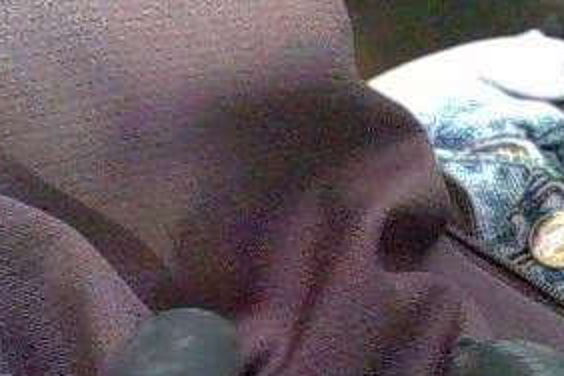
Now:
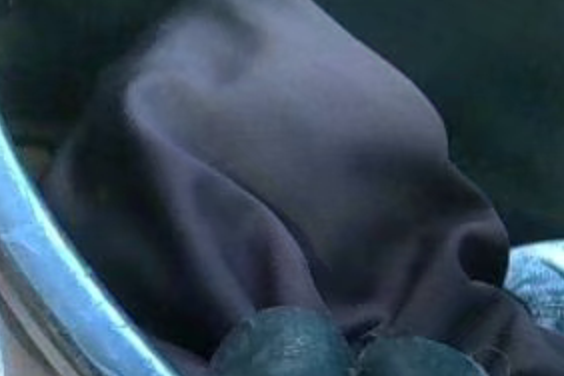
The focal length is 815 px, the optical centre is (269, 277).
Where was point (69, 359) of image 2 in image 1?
moved
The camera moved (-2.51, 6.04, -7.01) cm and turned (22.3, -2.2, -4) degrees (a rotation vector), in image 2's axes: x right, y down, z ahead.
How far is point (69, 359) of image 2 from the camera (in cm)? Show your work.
In image 1: it moved, so can't triangulate
Depth ≈ 10.5 cm
